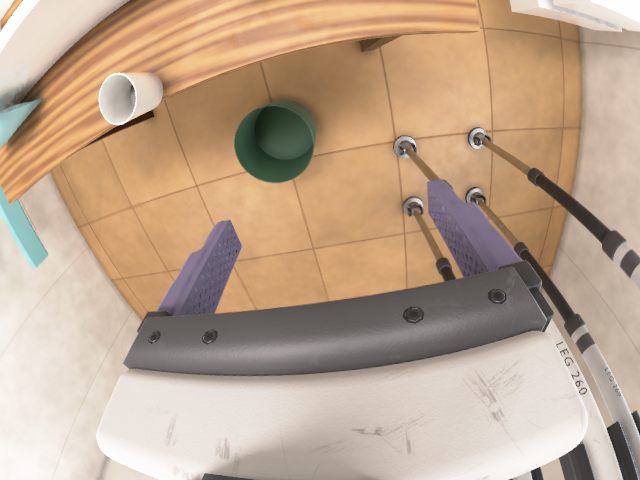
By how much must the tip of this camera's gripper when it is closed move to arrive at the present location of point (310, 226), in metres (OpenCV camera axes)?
(-0.049, -0.049, 1.139)

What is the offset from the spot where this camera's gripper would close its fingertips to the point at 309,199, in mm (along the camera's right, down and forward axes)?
(-51, -164, 1062)

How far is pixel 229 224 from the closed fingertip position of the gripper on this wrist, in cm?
5.6

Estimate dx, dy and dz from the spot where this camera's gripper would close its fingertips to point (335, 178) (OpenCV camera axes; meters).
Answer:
(0.061, -0.245, 1.002)

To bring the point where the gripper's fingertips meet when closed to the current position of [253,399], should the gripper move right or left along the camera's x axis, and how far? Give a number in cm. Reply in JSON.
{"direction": "left", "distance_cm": 1.8}

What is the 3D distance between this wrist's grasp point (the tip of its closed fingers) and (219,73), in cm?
27.4

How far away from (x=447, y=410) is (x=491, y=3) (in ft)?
4.373

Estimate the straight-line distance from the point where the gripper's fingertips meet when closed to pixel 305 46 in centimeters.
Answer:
24.8

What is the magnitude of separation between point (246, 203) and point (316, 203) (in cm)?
32.0

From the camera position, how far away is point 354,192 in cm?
118.7

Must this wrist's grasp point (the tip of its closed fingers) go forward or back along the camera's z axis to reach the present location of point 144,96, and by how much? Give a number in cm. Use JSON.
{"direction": "forward", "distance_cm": 10.5}

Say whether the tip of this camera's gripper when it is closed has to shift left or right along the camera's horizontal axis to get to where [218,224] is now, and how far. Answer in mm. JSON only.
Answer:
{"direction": "left", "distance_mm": 62}

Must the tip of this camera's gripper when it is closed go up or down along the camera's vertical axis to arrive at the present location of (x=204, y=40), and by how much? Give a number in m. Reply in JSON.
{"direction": "up", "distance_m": 0.236}

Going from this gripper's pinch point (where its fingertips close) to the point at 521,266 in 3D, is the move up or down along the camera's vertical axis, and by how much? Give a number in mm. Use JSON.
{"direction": "down", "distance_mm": 22}

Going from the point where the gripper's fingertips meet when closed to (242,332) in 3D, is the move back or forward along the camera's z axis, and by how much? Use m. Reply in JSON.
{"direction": "back", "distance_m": 0.087}

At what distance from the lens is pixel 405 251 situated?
53.21 inches

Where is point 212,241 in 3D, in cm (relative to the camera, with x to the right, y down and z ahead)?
(-5.6, 0.1, 13.7)

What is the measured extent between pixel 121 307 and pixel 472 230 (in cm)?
221.7

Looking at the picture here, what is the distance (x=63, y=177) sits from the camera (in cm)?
114.4

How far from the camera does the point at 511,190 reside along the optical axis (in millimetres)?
1128
